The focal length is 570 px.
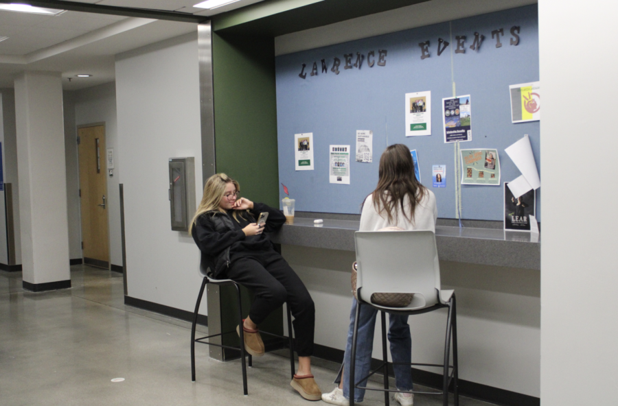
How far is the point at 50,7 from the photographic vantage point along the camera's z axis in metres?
3.47

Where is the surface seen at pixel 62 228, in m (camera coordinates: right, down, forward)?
(-3.01, 0.31, 6.98)

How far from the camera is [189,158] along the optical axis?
16.6 ft

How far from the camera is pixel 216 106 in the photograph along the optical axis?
4.02m

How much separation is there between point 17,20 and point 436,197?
12.0 ft

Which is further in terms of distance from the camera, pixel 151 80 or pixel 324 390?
pixel 151 80

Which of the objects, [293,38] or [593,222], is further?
[293,38]

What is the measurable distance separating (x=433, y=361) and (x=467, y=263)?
2.18ft

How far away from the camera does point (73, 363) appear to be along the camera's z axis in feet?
13.5

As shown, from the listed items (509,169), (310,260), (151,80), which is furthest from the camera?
(151,80)

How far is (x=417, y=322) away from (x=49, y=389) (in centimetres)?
234

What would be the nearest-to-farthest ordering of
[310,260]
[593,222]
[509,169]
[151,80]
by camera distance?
[593,222] < [509,169] < [310,260] < [151,80]

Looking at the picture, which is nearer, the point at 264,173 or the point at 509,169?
the point at 509,169

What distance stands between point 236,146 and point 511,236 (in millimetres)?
2084

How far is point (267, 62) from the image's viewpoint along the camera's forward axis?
4301 millimetres

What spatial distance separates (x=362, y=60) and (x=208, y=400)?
2.34 m

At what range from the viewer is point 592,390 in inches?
82.7

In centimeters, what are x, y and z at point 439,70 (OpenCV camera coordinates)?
(76, -77, 333)

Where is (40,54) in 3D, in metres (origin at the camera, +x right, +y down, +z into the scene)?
(-2.85, -1.58, 6.05)

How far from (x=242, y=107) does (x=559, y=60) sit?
249 cm

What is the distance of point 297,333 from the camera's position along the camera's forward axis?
3504mm

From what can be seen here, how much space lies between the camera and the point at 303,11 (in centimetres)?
355

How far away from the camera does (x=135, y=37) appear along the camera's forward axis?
5.09 m
